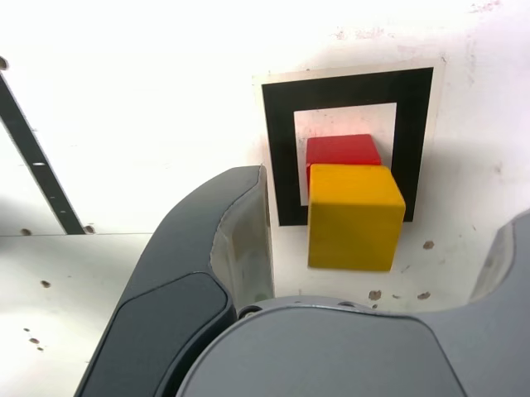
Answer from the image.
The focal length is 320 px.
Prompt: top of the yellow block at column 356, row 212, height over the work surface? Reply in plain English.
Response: Its top is 81 mm up.

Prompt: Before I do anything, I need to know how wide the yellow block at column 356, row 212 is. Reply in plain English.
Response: Around 40 mm across.

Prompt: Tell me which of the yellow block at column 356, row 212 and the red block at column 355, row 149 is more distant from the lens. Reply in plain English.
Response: My answer is the red block.

